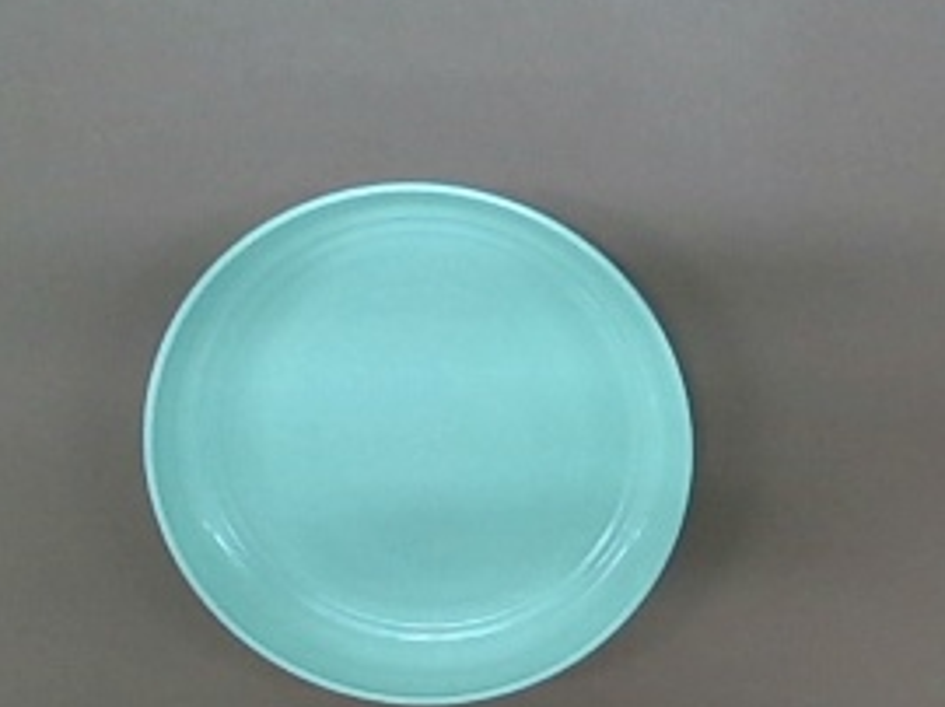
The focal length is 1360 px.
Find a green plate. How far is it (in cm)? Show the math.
Position in the image: (418, 432)
Endpoints: (145, 444), (691, 444)
Span in the image = 691 − 145 = 546 px
Actual span ≈ 19.7 cm
Depth = focal length × actual span ÷ span in the image = 1360 × 19.7 ÷ 546 = 49.1 cm
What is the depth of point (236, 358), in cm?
49.5
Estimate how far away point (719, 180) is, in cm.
49.6
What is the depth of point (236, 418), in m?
0.502
